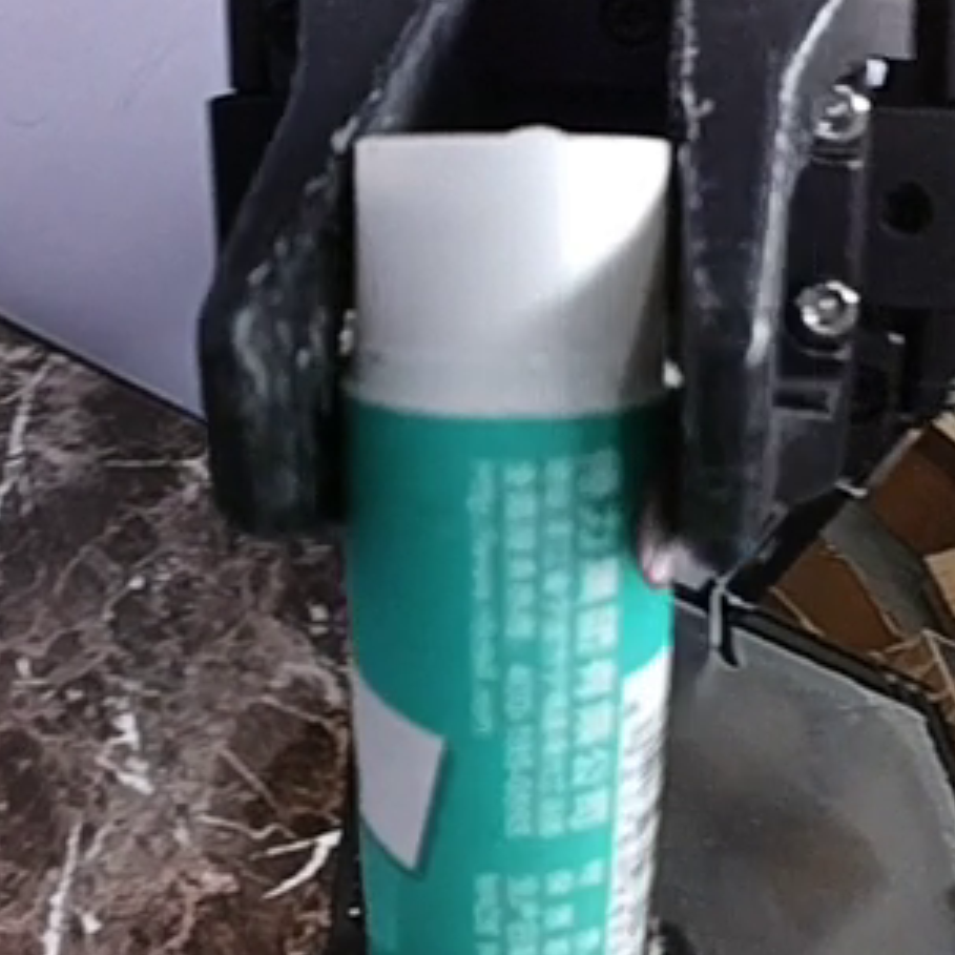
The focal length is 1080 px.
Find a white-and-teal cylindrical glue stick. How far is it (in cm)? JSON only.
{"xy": [505, 370], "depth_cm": 6.1}
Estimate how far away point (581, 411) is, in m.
0.06
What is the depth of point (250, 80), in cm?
13.6
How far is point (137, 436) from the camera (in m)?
0.63
